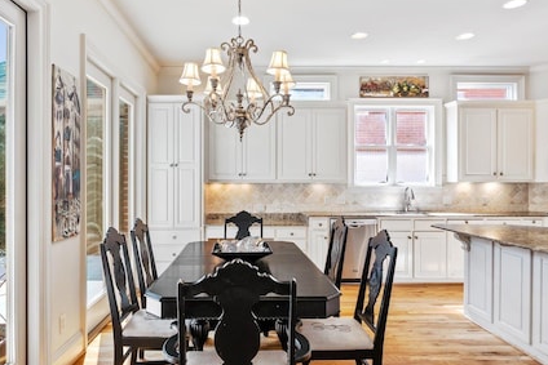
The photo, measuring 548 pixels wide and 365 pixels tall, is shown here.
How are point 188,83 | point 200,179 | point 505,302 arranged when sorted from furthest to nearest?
1. point 200,179
2. point 505,302
3. point 188,83

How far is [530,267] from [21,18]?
13.0ft

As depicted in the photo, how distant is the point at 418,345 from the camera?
11.7 ft

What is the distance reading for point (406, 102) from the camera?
6038 millimetres

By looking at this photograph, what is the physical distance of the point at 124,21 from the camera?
13.4ft

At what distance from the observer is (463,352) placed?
11.2 ft

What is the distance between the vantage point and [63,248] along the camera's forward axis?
2.77 metres

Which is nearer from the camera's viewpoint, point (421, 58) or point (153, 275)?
point (153, 275)

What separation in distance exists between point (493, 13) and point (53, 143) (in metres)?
4.13

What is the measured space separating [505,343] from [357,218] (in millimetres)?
2252

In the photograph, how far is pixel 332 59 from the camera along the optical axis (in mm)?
5718

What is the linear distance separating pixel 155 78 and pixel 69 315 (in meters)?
3.79

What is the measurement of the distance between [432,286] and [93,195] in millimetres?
4308

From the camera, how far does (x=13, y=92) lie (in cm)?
235

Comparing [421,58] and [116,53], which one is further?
[421,58]

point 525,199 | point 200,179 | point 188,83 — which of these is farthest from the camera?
point 525,199

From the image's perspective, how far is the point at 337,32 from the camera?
4656 millimetres

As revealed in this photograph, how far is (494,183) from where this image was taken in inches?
246

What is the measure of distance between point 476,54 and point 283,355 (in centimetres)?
507

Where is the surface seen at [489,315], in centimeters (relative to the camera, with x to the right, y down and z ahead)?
(194, 121, 392)

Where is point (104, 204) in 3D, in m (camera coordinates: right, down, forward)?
(-1.69, 0.22, 3.98)

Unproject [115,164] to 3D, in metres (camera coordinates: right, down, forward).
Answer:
(-1.65, -0.19, 4.18)

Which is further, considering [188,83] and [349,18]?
[349,18]
